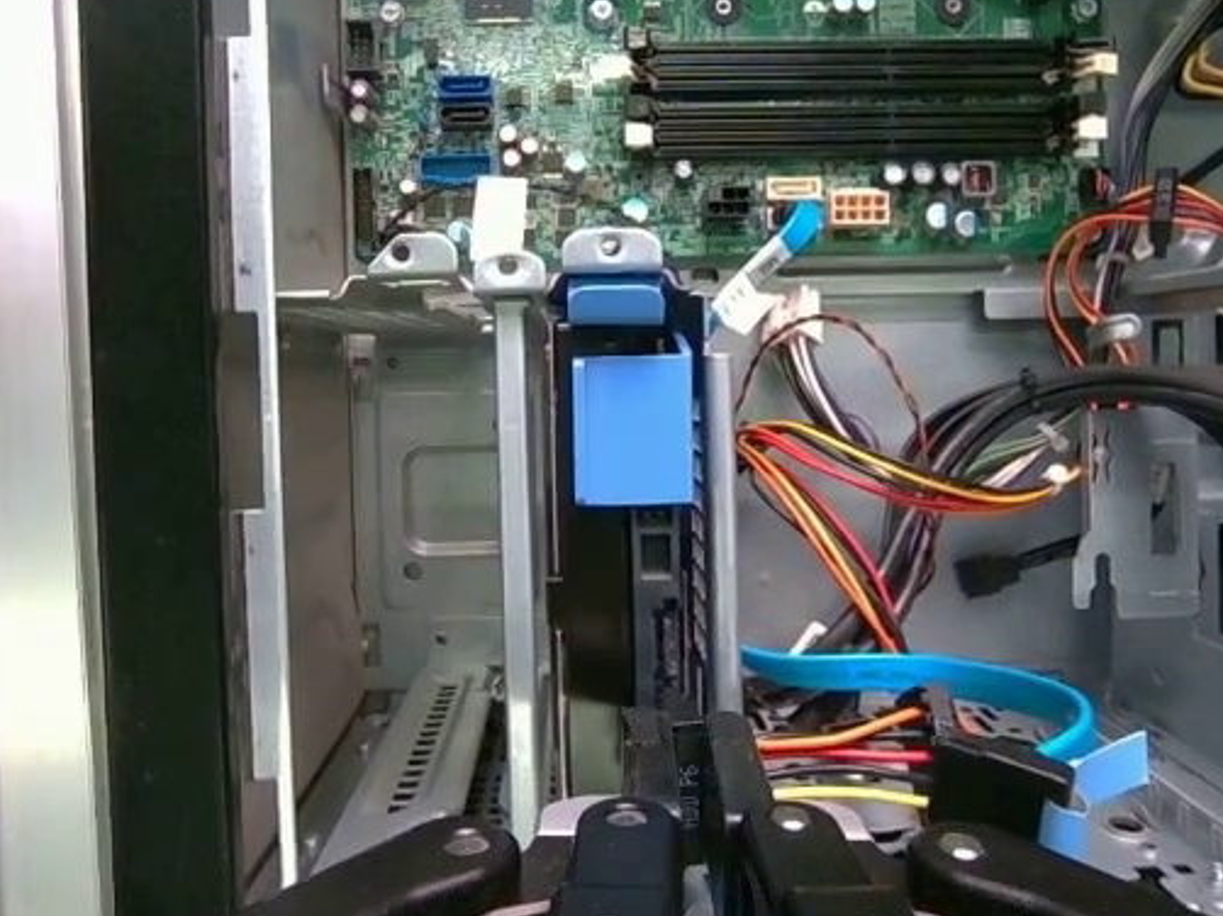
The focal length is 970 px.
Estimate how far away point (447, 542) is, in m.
0.322
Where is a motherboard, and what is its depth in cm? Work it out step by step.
Position in the image: (666, 8)
Endpoints: (347, 26), (1102, 26)
Size in the image = 1102 - 347 = 755 px
True size ≈ 24.3 cm
Distance from the camera = focal length × true size / size in the image = 970 × 24.3 / 755 = 31.2 cm
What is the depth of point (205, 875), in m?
0.151
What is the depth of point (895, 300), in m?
0.323
